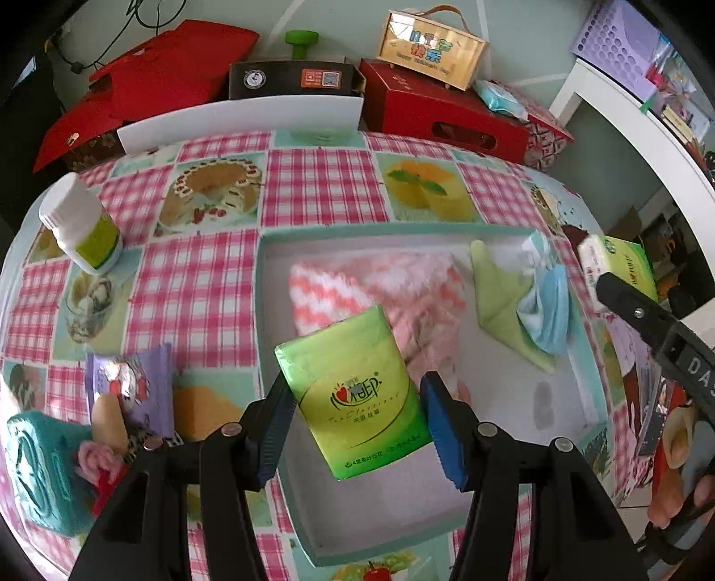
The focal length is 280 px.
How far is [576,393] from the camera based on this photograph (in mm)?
204

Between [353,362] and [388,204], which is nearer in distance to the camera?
[353,362]

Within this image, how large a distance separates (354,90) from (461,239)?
286 mm

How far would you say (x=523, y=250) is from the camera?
0.267m

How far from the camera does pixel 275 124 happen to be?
1.048ft

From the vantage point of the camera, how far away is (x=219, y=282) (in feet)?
0.658

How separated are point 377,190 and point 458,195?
0.101 m

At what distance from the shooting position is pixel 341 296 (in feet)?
0.553

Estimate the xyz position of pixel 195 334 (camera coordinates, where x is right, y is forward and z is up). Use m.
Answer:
(-0.120, 0.180, -0.020)

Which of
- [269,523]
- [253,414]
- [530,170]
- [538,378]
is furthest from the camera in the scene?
[530,170]

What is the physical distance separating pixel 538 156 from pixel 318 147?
0.588 m

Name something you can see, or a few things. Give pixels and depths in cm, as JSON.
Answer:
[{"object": "folded green cloth", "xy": [501, 313], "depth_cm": 20.3}, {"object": "glossy checked tablecloth", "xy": [322, 188], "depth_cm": 25.8}, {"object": "fluffy pink-and-white towel", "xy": [384, 286], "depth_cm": 17.4}]

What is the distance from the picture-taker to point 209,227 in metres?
0.220

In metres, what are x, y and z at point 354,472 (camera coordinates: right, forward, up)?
(-0.001, 0.097, -0.067)

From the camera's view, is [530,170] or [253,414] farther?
[530,170]

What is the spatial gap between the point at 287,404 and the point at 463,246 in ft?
0.735

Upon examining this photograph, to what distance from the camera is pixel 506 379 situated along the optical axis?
20.0 cm

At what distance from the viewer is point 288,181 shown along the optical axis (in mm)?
257
